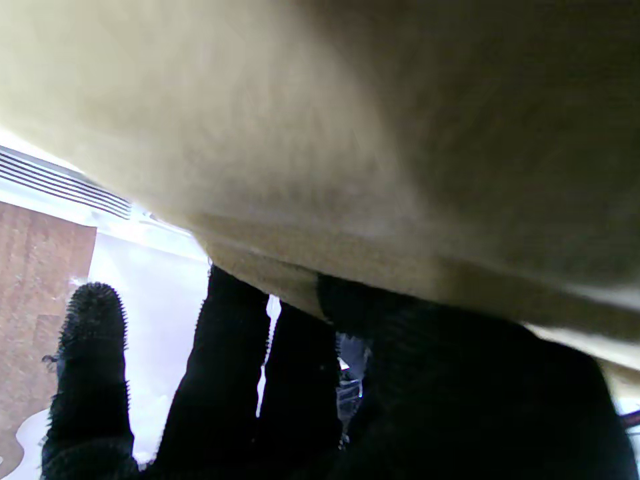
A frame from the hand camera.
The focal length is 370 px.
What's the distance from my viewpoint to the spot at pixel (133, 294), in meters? The spot at pixel (133, 294) has a depth from the camera of 0.530 m.
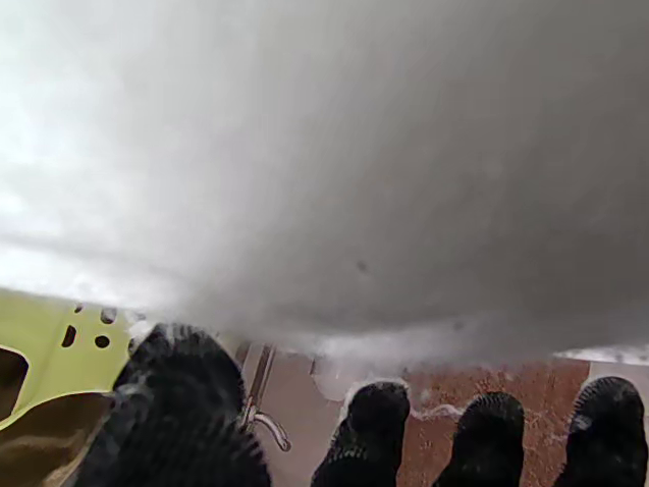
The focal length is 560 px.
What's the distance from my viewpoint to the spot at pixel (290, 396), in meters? The spot at pixel (290, 396) has a depth from the camera of 0.547 m.
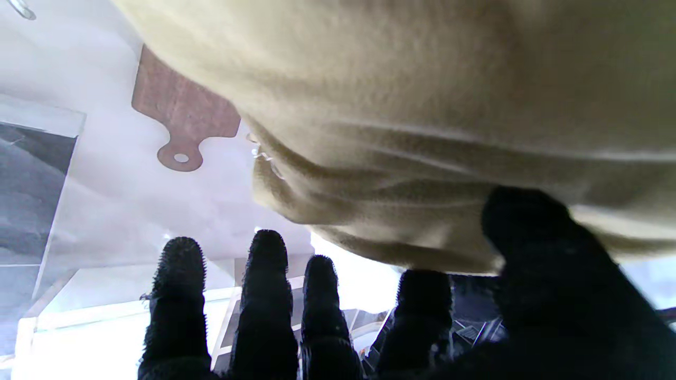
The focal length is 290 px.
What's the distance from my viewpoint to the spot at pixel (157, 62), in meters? The spot at pixel (157, 62) has a depth from the camera of 0.386 m.
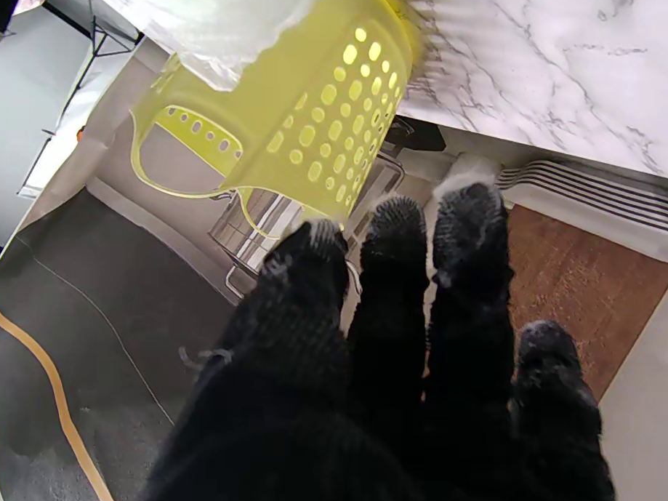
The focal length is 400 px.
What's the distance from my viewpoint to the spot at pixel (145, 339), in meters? The spot at pixel (145, 339) has a depth from the camera of 0.660 m.
